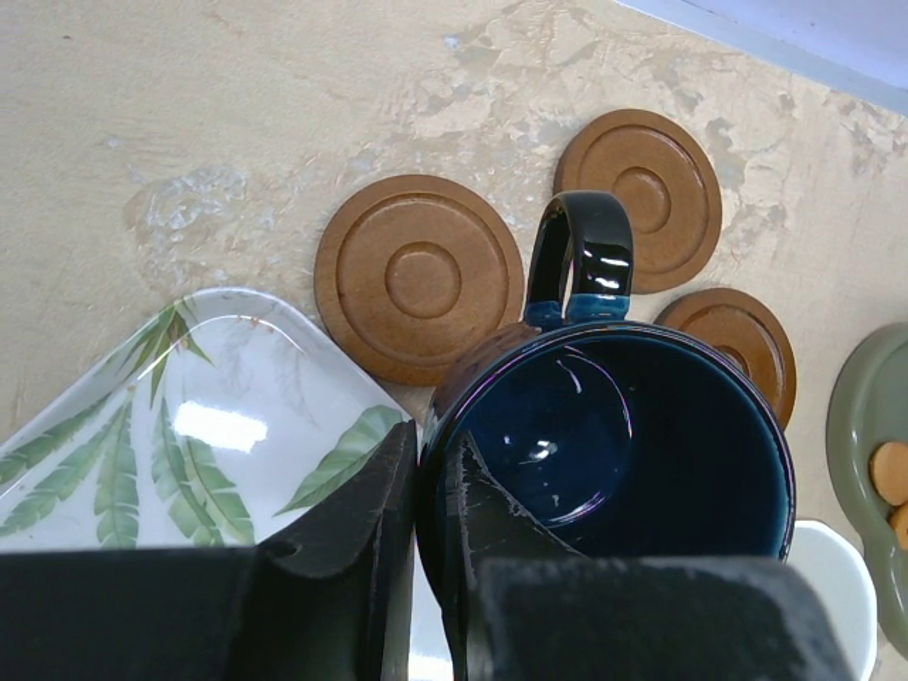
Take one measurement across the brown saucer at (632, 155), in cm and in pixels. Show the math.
True size ~ 10.7 cm
Edges: (592, 124), (703, 265)
Size in the image = sqrt((703 - 592)**2 + (265 - 124)**2) = 179 px
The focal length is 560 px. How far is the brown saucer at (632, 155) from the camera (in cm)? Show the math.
Distance = focal length * true size / size in the image = 560 * 10.7 / 179 = 33.5 cm
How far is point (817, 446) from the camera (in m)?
0.36
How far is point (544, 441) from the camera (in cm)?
17.5
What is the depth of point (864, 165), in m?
0.39
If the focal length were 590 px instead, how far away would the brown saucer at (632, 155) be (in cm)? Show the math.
Distance = focal length * true size / size in the image = 590 * 10.7 / 179 = 35.3 cm
